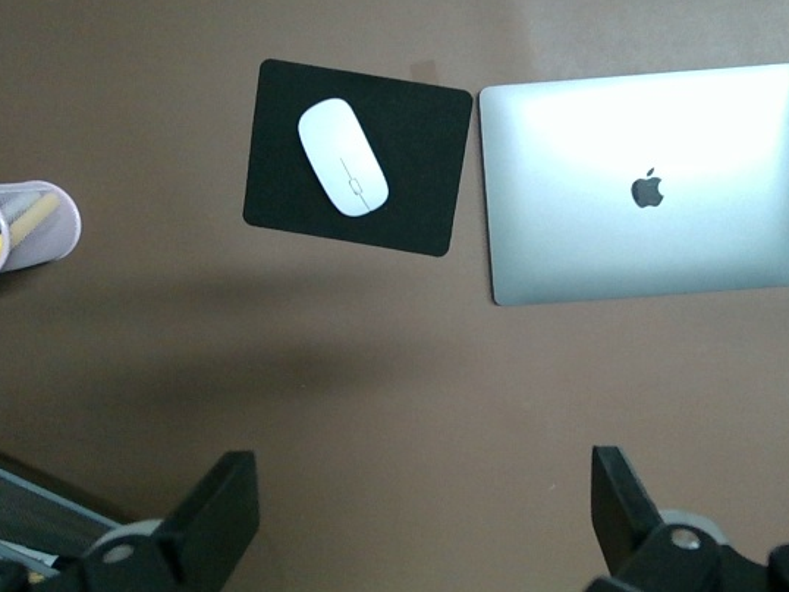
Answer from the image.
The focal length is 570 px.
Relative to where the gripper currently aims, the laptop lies 18.3 centimeters right and 8.7 centimeters up.
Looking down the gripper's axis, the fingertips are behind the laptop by 38.4 centimeters.
